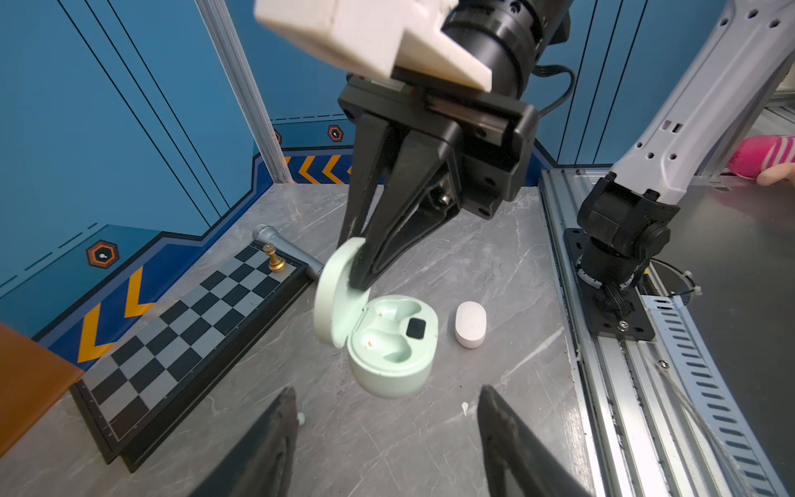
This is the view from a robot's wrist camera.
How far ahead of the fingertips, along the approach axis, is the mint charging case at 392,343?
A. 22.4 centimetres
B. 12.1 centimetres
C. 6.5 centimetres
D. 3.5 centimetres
D
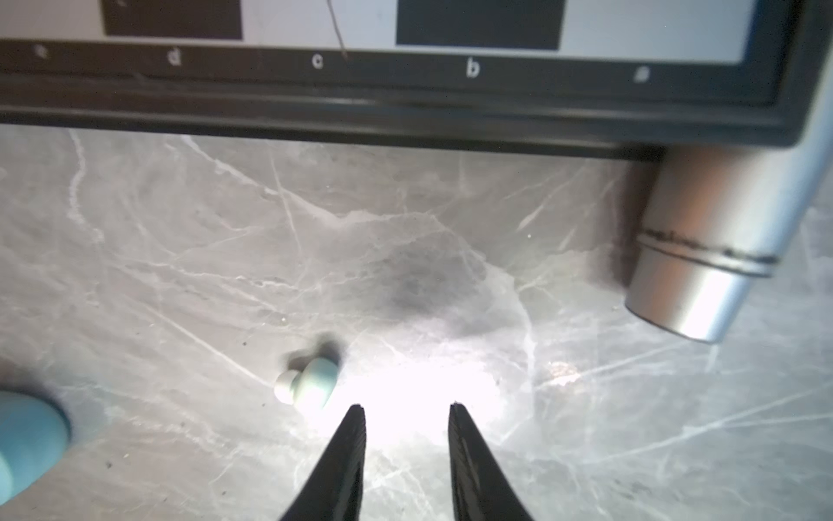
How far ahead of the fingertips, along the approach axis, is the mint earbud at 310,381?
2.4 centimetres
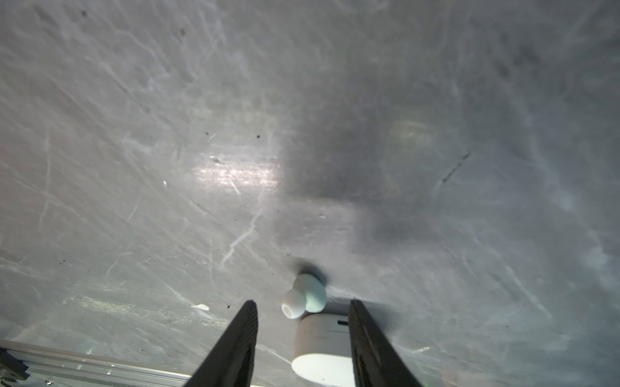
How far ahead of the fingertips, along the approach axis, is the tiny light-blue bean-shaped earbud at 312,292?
1.8 centimetres
